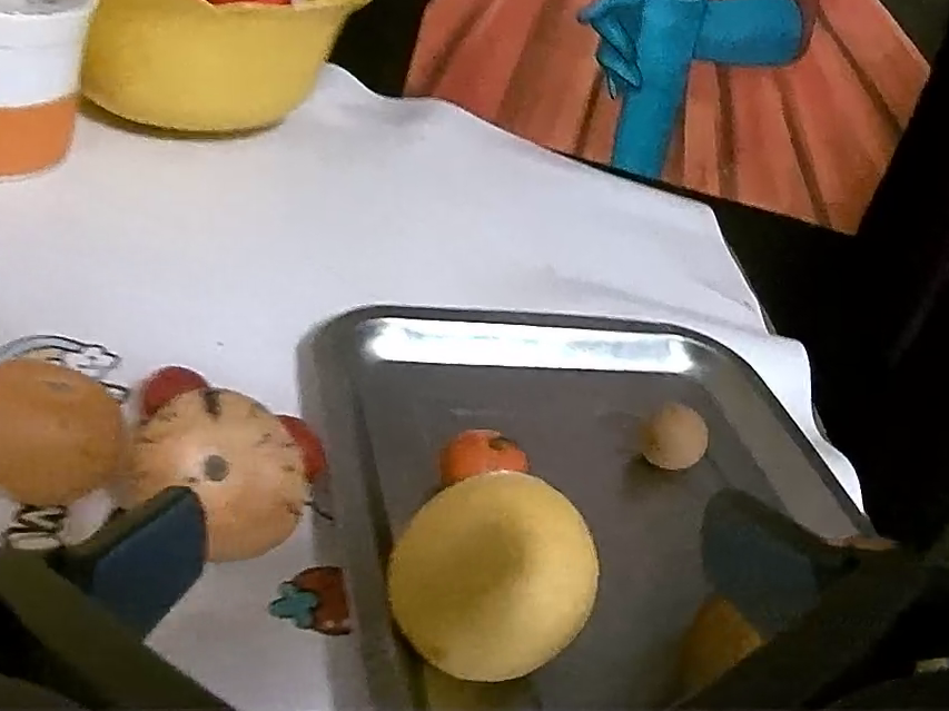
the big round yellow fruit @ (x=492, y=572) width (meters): 0.057
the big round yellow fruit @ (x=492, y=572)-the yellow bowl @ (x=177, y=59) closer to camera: big round yellow fruit
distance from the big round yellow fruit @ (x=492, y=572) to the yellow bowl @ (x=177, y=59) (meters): 0.338
